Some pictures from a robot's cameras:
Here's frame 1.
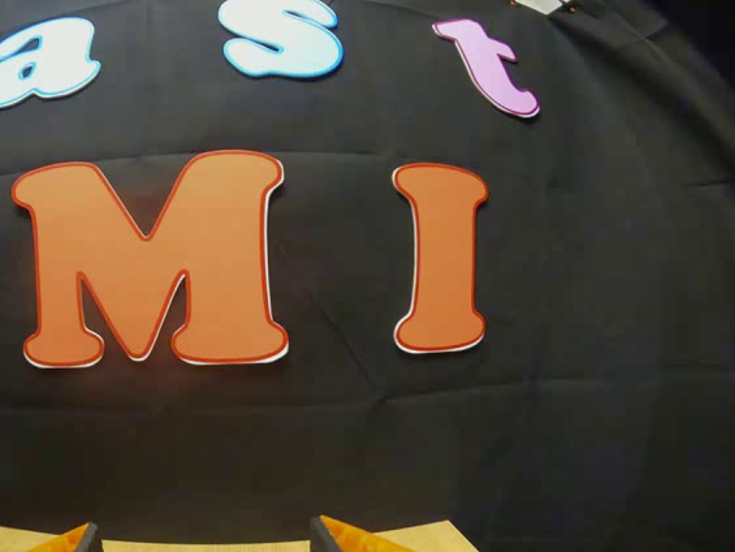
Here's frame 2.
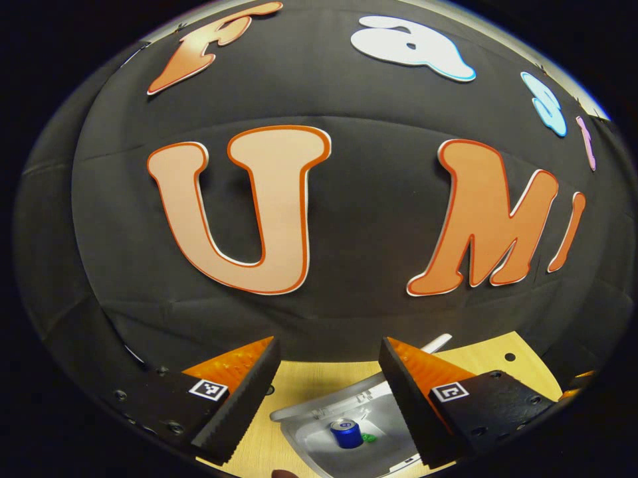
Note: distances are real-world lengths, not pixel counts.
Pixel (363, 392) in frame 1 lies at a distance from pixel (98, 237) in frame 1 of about forty-eight centimetres.
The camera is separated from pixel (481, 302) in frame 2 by forty-one centimetres.
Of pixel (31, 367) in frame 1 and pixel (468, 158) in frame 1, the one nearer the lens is pixel (31, 367) in frame 1.
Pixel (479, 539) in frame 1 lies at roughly eighty-one centimetres from the camera.
